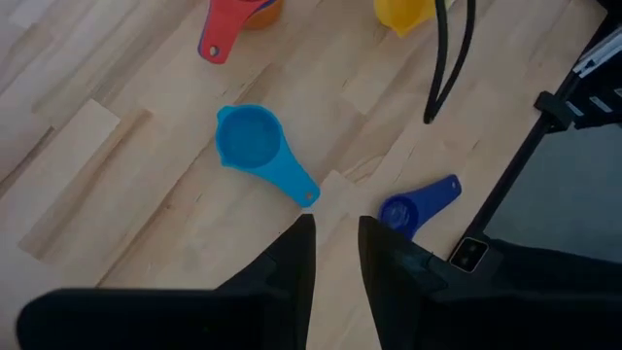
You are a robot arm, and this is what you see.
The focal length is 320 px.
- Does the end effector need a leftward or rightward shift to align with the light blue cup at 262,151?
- For the light blue cup at 262,151, it's left.
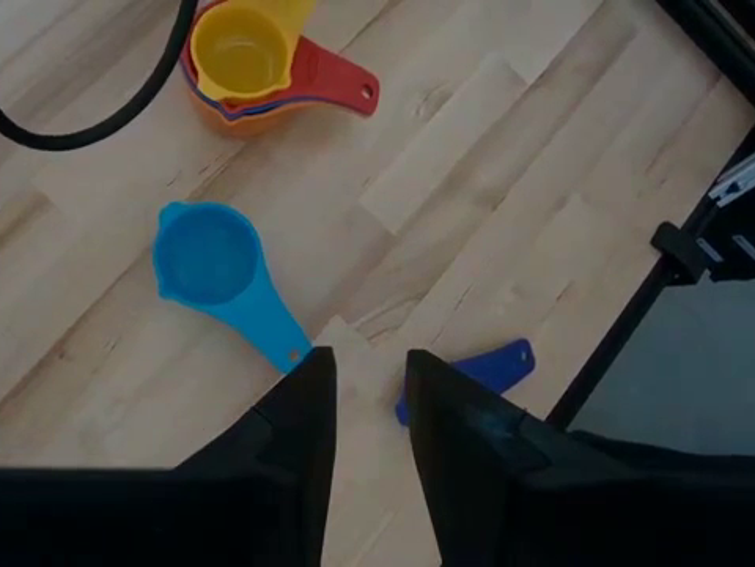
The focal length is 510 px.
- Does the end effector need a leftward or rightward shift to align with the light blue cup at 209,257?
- For the light blue cup at 209,257, it's left.
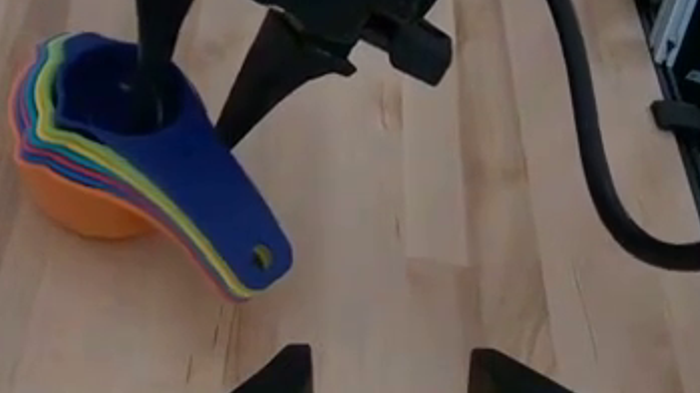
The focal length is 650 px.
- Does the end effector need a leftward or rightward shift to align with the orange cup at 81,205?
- For the orange cup at 81,205, it's left.
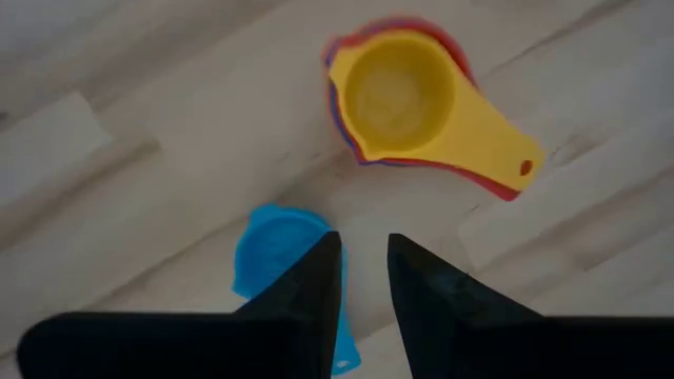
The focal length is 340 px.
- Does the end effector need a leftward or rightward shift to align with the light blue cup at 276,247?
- For the light blue cup at 276,247, it's left.
